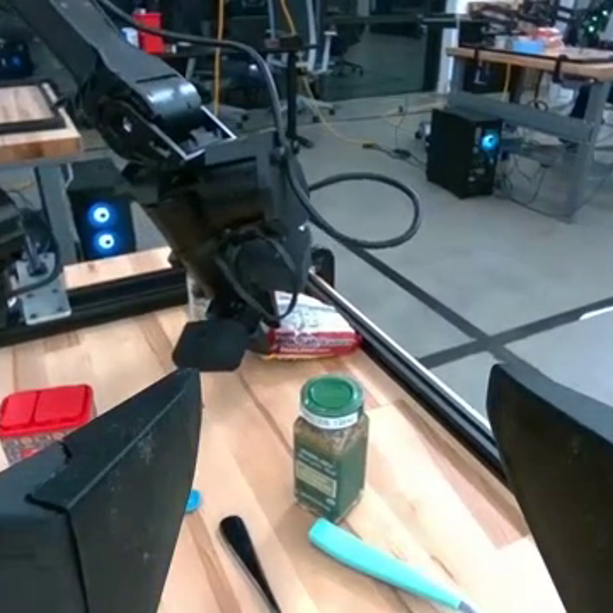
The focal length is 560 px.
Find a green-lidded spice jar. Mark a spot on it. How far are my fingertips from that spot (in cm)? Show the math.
Where the fingertips would meet: pixel (359, 398), depth ≈ 10.9 cm
Green-lidded spice jar: pixel (332, 423), depth ≈ 37.2 cm
Forward = object depth − fingertip depth = 37.2 − 10.9 = 26.3 cm
Right of the fingertips ≈ 0.8 cm
Down from the fingertips ≈ 6.1 cm
Straight-line distance = √(forward² + right² + down²) = √(26.3² + 0.8² + 6.1²) = 27.0 cm
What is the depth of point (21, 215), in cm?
62.4
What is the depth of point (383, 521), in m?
0.42
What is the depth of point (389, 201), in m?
3.53
